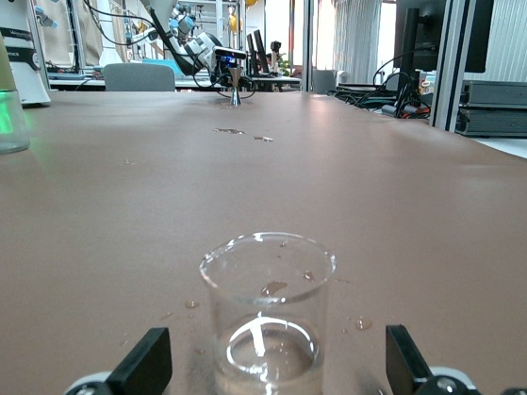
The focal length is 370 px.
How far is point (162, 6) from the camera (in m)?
1.125
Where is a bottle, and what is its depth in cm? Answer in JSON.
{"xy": [15, 120], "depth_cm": 52.1}
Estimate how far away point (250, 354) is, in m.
0.174
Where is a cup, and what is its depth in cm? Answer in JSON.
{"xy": [267, 280], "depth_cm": 23.6}
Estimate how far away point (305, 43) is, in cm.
173.5
